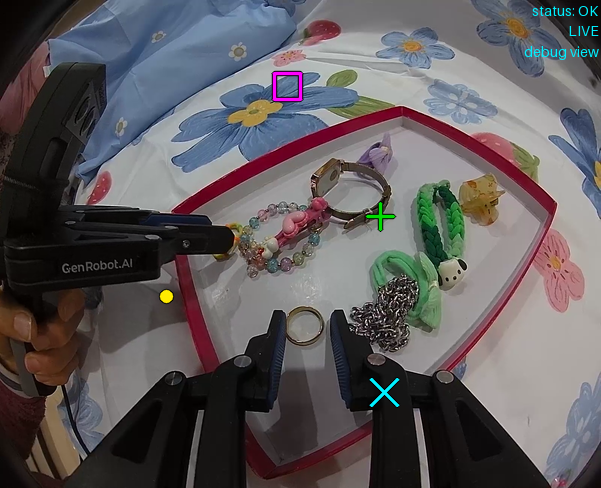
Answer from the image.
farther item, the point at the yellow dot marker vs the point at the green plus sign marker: point at the green plus sign marker
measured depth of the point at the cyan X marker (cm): 5.8
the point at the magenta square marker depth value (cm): 30.7
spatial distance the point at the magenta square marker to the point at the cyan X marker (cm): 41.3
